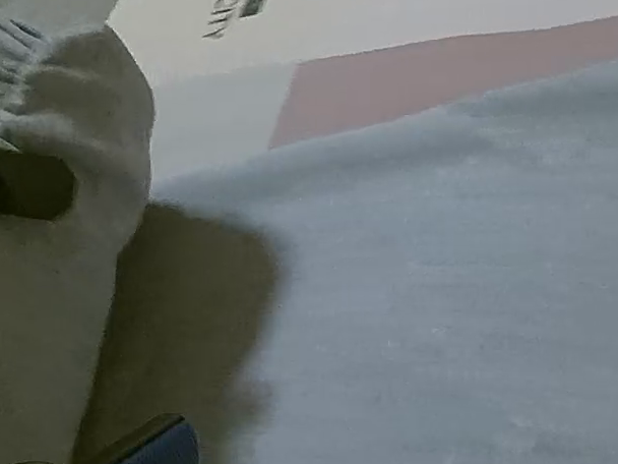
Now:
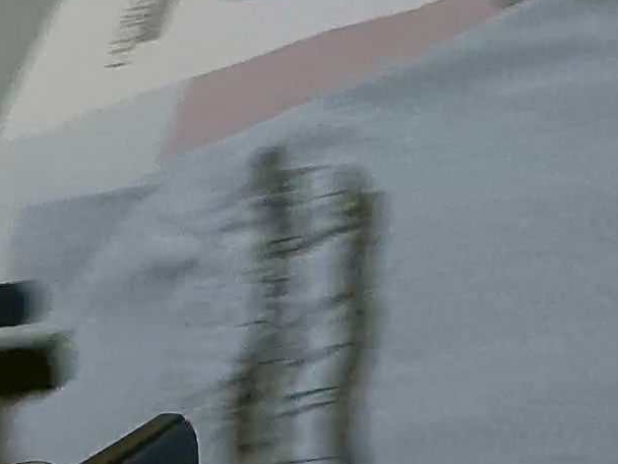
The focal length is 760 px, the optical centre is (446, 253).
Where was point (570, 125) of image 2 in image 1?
out of view
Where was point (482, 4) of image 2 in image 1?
out of view
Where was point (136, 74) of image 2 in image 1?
[235, 49]
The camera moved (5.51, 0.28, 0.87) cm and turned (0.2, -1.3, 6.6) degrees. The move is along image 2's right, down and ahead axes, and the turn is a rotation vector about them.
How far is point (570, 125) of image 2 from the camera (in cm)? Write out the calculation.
Match in image 1: out of view, so can't triangulate
Depth ≈ 25.2 cm
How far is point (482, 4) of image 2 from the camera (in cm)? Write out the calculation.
Match in image 1: out of view, so can't triangulate
Depth ≈ 30.8 cm
